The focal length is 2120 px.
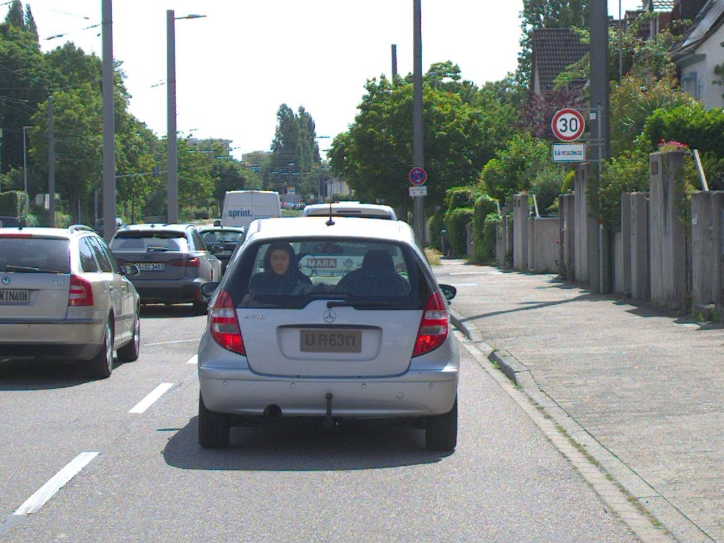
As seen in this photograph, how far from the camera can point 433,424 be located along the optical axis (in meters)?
13.6

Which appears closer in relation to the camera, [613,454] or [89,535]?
[89,535]

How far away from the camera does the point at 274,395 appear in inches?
527

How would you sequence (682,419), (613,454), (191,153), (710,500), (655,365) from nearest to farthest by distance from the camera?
(710,500), (613,454), (682,419), (655,365), (191,153)

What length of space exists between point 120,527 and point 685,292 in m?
22.5

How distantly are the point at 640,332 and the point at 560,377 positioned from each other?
687cm

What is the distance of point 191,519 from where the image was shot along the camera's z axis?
36.0 feet

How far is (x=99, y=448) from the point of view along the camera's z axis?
14.3 meters

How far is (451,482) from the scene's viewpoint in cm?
1266

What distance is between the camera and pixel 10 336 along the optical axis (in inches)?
759

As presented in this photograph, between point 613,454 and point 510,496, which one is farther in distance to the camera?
point 613,454

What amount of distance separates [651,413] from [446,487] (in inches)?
192

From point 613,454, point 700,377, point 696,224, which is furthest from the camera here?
point 696,224

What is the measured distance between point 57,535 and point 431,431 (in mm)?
4010

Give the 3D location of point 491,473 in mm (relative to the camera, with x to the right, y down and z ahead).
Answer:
(807, 1242, 13151)

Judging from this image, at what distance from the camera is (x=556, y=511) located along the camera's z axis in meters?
11.4

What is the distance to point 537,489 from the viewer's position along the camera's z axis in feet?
40.6

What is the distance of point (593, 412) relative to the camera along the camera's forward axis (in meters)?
17.2

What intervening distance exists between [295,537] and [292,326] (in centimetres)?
324

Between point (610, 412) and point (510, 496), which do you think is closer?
point (510, 496)

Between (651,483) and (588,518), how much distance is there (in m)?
1.51

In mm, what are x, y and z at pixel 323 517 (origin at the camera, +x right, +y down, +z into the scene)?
(-199, 1278, 11062)

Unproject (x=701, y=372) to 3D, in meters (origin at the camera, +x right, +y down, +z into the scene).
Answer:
(3.26, 0.96, 20.31)
